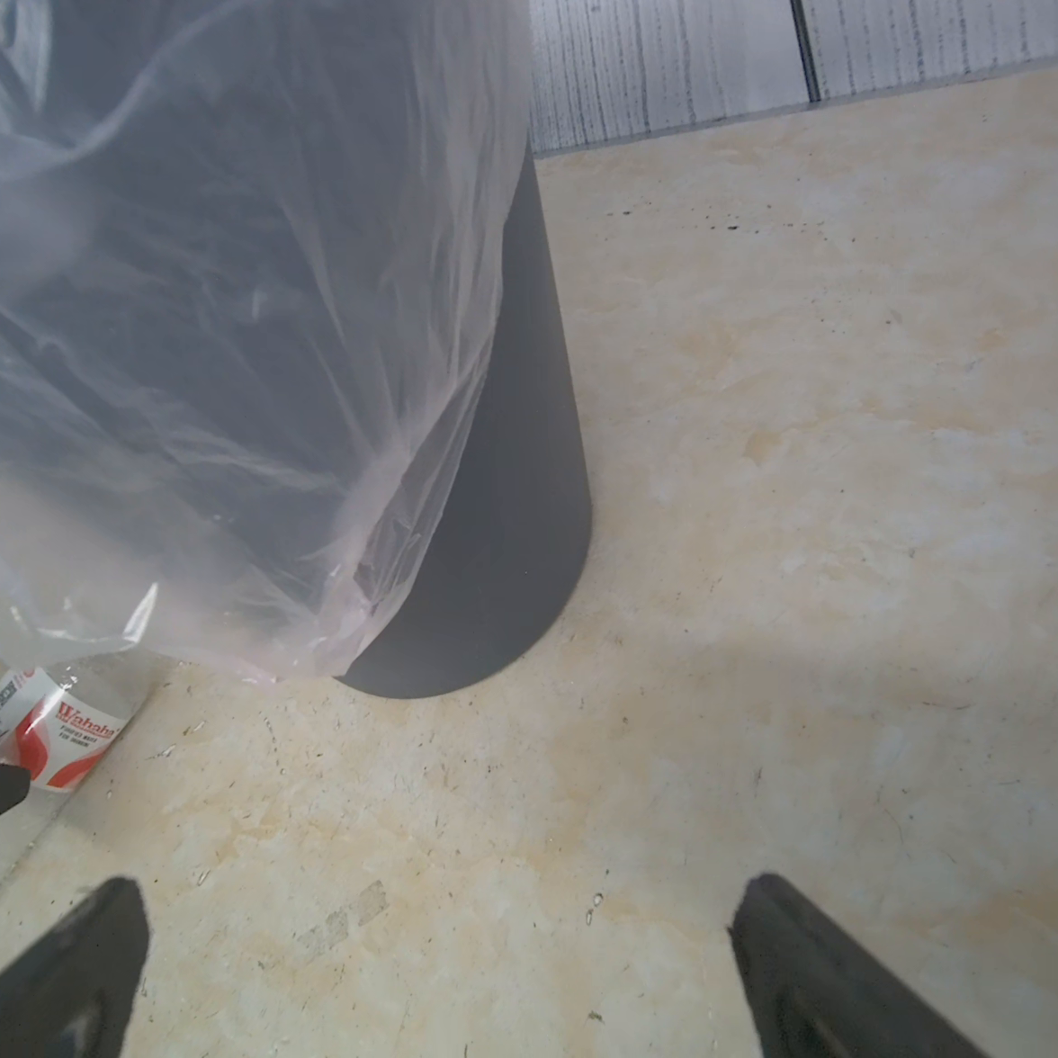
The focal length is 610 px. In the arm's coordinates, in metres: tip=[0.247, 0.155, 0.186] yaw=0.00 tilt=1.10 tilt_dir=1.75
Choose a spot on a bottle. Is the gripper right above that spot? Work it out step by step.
Bottle: pixel (50, 718)
Where the gripper would land: (599, 944)
Error right in the image: about -0.273 m
Error up in the image: about 0.095 m
Image right, in the arm's axes = (cos(yaw), sin(yaw)) = (cos(0.00), sin(0.00)) = (1.000, 0.000)
Image up, in the arm's axes = (-sin(yaw), cos(yaw)) = (0.000, 1.000)
Move = error right * image right + error up * image up = -0.273 * (1.000, 0.000) + 0.095 * (0.000, 1.000) = (-0.273, 0.095) m
Goal = tip + move = (0.247, 0.155) + (-0.273, 0.095) = (-0.026, 0.250) m
Distance to move = sqrt((-0.273)^2 + 0.095^2) = 0.289 m
Lined up (within 0.02 m)? 0.289 >= 0.02, so no
